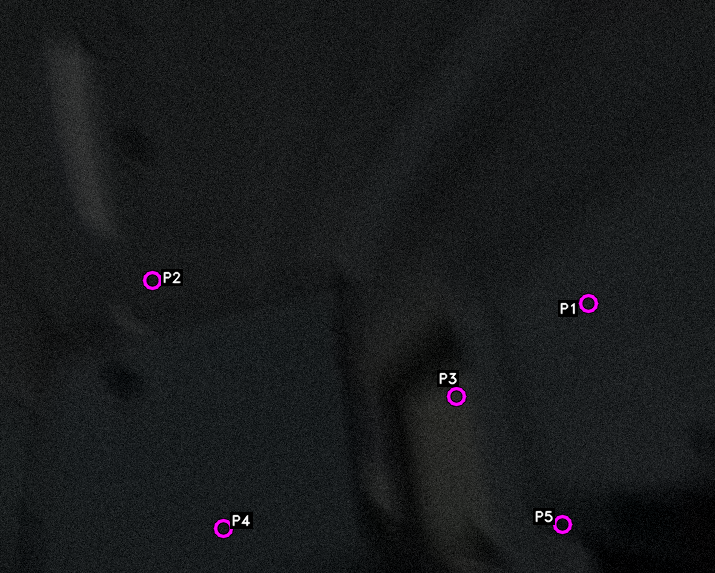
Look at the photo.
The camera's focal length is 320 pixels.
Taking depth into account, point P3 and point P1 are 0.802 metres apart.
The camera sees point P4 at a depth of 0.565 metres.
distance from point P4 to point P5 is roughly 0.732 metres
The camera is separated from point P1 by 0.539 metres.
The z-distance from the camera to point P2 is 3.178 metres.
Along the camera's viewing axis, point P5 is 0.107 metres out.
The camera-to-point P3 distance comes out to 1.219 metres.
